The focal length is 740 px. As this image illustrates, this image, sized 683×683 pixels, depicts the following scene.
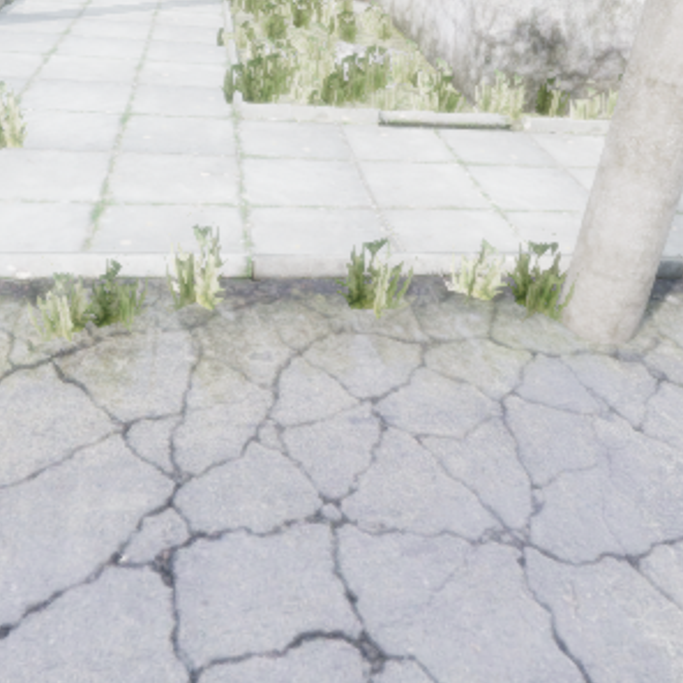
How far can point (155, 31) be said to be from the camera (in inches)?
383

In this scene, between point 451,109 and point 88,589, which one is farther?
point 451,109

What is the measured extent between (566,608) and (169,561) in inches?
58.3

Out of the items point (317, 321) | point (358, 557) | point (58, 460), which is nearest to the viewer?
point (358, 557)

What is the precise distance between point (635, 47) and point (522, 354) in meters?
1.74

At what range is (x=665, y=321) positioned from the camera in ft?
15.0

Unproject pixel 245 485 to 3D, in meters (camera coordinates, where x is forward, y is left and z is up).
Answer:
(3.19, 0.39, -0.58)

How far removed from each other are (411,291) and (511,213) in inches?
64.1

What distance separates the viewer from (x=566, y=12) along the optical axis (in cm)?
757

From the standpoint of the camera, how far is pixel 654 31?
343cm

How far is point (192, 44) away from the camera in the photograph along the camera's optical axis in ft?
30.5

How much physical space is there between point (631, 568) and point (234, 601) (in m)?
1.55

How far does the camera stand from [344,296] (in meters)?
4.32

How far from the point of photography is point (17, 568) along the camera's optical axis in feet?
9.17

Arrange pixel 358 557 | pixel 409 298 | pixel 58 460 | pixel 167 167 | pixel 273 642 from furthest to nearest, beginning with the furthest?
pixel 167 167 → pixel 409 298 → pixel 58 460 → pixel 358 557 → pixel 273 642

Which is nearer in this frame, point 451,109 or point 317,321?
point 317,321

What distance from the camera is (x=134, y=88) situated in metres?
7.54

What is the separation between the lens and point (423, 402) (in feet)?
12.2

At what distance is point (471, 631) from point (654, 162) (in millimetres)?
2457

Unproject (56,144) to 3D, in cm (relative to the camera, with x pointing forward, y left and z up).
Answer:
(611, 234, 166)

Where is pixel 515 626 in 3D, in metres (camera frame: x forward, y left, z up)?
(2.74, -0.64, -1.01)

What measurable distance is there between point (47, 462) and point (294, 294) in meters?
1.76

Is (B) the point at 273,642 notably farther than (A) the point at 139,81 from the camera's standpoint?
No
